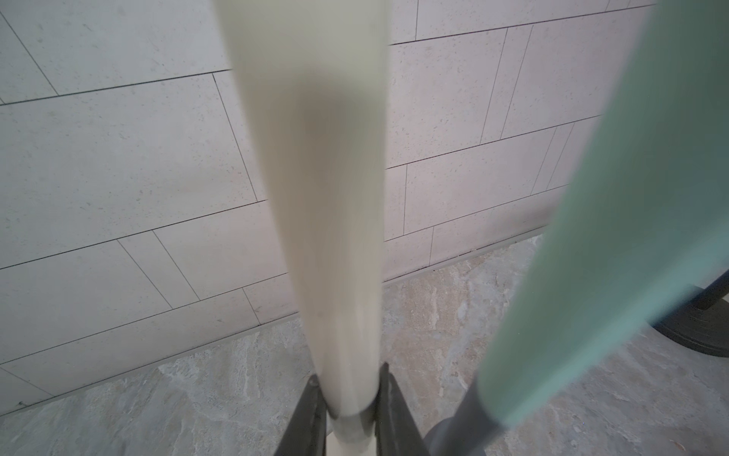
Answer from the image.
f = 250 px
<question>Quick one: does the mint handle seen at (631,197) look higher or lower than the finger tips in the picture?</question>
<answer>The mint handle seen at (631,197) is higher in the picture.</answer>
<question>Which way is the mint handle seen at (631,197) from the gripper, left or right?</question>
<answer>The answer is right.</answer>
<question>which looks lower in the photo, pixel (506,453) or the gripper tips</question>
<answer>Pixel (506,453) is lower in the photo.</answer>
